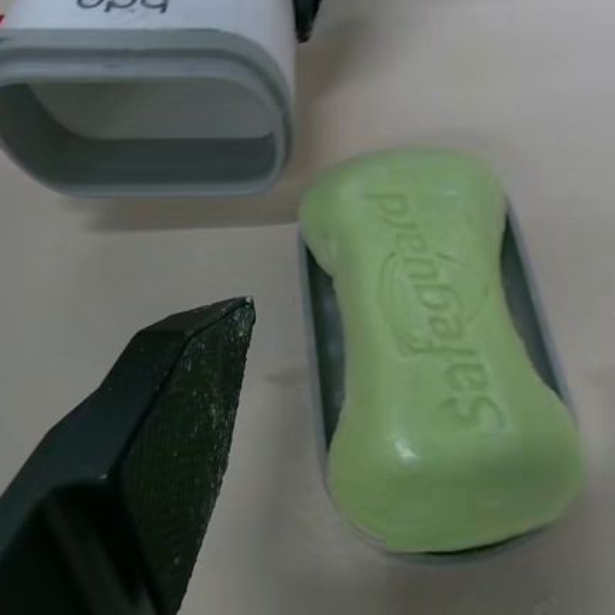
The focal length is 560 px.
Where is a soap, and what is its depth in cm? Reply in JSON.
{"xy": [438, 388], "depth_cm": 10.0}
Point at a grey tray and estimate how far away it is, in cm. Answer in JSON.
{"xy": [537, 325], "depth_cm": 13.4}
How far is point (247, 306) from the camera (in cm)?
10.2
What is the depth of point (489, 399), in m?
0.10
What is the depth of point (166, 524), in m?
0.06
